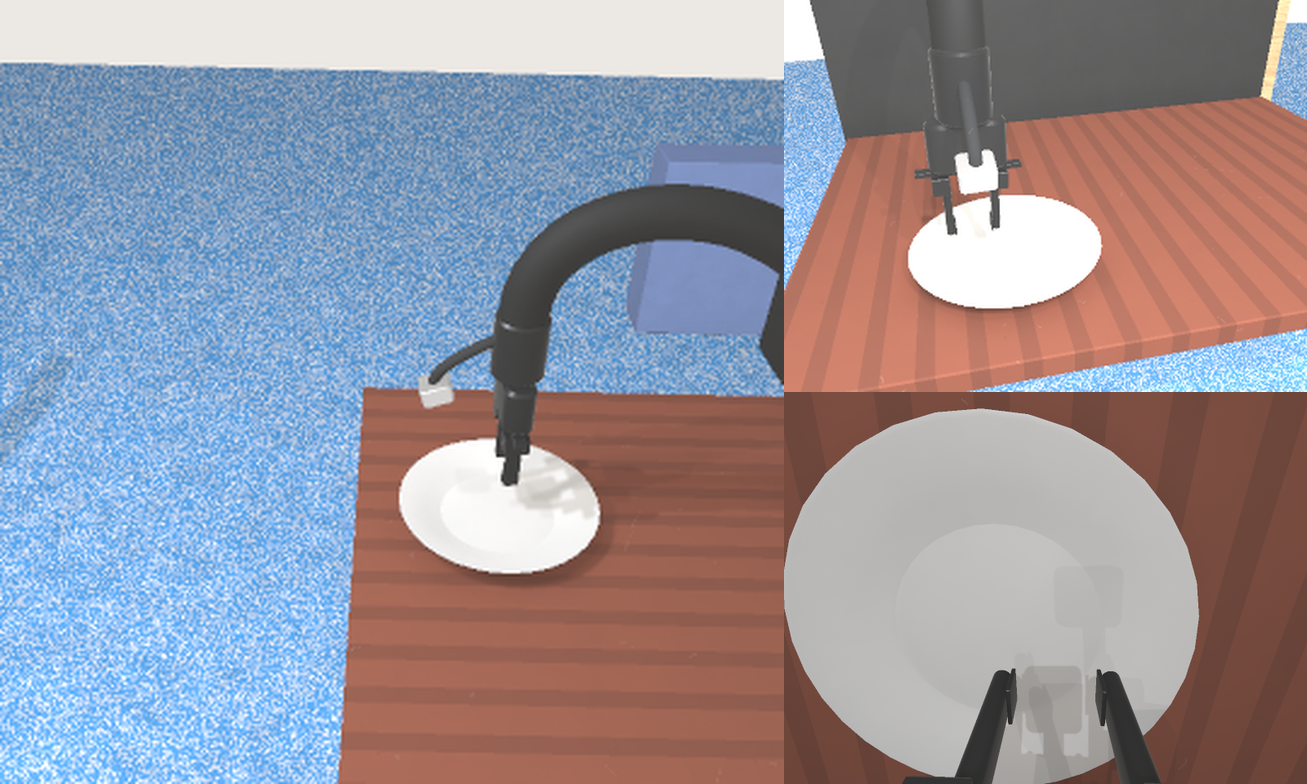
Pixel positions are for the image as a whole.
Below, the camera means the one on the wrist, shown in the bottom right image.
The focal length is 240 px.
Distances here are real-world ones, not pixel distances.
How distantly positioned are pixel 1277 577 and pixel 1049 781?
21.4cm

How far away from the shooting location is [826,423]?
134mm

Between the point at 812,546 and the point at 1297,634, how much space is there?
1.022 ft

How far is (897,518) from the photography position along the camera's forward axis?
138mm

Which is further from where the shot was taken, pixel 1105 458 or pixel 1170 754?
pixel 1170 754

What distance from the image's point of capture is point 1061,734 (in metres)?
0.18

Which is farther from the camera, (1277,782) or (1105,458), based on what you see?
(1277,782)

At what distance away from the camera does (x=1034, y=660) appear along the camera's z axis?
173 mm

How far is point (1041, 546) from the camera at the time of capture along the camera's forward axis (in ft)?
0.49

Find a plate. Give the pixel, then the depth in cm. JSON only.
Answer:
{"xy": [986, 590], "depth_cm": 15.8}

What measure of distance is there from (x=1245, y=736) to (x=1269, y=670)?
6.3 centimetres

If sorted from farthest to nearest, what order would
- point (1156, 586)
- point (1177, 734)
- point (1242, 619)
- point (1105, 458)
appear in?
point (1177, 734)
point (1242, 619)
point (1156, 586)
point (1105, 458)

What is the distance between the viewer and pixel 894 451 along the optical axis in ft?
0.39

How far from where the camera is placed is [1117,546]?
0.14 m

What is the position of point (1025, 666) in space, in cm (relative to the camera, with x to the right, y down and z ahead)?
(-1.4, 5.6, 17.5)

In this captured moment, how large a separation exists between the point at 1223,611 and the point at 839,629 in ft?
0.83

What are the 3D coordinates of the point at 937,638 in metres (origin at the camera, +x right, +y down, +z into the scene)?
(-0.074, 0.035, 0.169)

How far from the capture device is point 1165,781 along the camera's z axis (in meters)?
0.21
